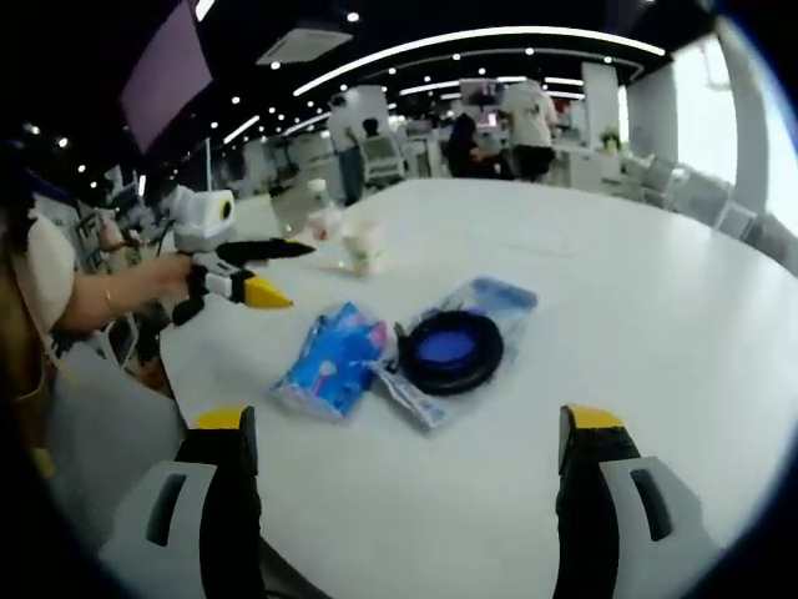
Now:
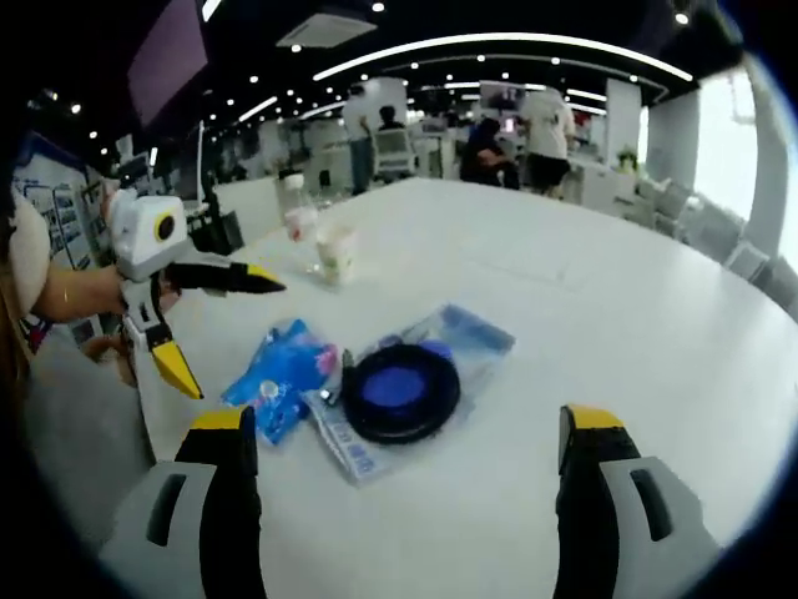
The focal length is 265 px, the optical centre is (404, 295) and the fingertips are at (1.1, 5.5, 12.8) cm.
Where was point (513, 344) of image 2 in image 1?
[536, 301]
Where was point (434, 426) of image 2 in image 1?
[487, 373]
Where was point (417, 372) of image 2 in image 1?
[463, 332]
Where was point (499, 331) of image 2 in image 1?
[523, 291]
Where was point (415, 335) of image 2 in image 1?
[453, 305]
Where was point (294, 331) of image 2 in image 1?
[344, 314]
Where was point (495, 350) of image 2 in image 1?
[521, 307]
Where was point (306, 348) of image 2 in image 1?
[356, 328]
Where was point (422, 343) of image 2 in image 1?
[462, 309]
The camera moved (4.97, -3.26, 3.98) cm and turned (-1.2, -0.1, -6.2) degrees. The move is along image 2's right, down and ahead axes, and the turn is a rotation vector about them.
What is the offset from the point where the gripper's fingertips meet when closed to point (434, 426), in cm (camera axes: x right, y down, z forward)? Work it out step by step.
Match in image 1: (487, 373)
Lens distortion: too large to triangulate
Depth ≈ 20.5 cm
Right of the camera ≈ 2.6 cm
Down from the camera ≈ 11.1 cm
From the fingertips = (right, down, depth) - fingertips = (2.6, 11.1, 20.5) - (1.1, 5.5, 12.8) = (1.5, 5.6, 7.7) cm
Would the fingertips close on that exact spot? no
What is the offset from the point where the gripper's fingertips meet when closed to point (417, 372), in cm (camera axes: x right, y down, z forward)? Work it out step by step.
Match in image 1: (463, 332)
Lens distortion: small
Without the rotation = (463, 332) rotated by (1.2, 0.1, 6.2) degrees = (459, 333)
Disparity in x = 459 - 417 = 42 px
Pixels from centre = 459 - 404 = 55 px
Depth = (focal length · move right - pixels from centre · move ahead) / disparity = (265 · 4.97 - 55 · 3.98) / 42 = (1317.05 - 218.9) / 42 = 1098.15 / 42 = 26.1 cm
Right of the camera ≈ 1.3 cm
Down from the camera ≈ 7.8 cm
From the fingertips = (right, down, depth) - fingertips = (1.3, 7.8, 26.1) - (1.1, 5.5, 12.8) = (0.2, 2.3, 13.3) cm
Would the fingertips close on that exact spot? no
